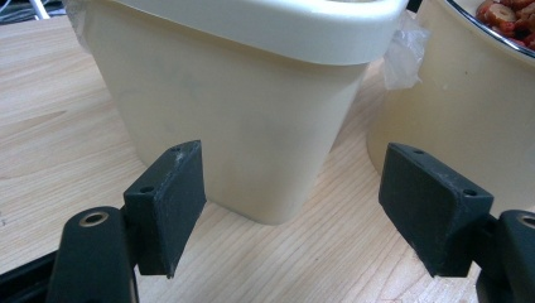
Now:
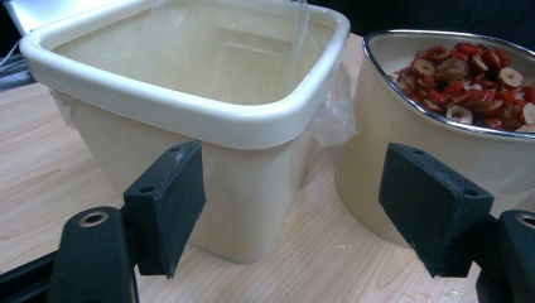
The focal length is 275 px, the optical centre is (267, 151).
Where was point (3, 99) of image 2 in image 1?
[0, 33]
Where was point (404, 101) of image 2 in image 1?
[492, 39]
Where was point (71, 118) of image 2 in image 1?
[85, 31]
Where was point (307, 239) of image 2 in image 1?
[337, 203]
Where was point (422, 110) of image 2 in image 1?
[518, 49]
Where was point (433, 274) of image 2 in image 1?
on the gripper
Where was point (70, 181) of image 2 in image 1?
[76, 124]
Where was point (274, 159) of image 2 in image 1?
[341, 89]
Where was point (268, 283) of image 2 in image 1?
[295, 246]
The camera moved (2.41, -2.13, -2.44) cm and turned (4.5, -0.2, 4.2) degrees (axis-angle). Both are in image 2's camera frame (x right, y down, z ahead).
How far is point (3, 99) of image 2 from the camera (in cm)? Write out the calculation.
Match in image 1: (0, 33)
Lens distortion: small
Without the rotation = (0, 33) rotated by (-4.5, 0.2, -4.2) degrees = (2, 77)
Disparity in y = 77 - 99 = -22 px
Pixels from centre = 77 - 151 = -74 px
Depth = (focal length * move down - pixels from centre * move ahead) / disparity = (275 * (-2.13) - (-74) * (-2.44)) / (-22) = (-585.75 - 180.56) / (-22) = -766.31 / (-22) = 34.8 cm
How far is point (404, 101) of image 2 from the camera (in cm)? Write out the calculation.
Match in image 1: (492, 39)
Lens distortion: small
Without the rotation = (492, 39) rotated by (-4.5, 0.2, -4.2) degrees = (479, 48)
Disparity in x = 479 - 404 = 75 px
Pixels from centre = 479 - 267 = 212 px
Depth = (focal length * move right - pixels from centre * move ahead) / disparity = (275 * 2.41 - 212 * (-2.44)) / 75 = (662.75 - (-517.28)) / 75 = 1180.03 / 75 = 15.7 cm
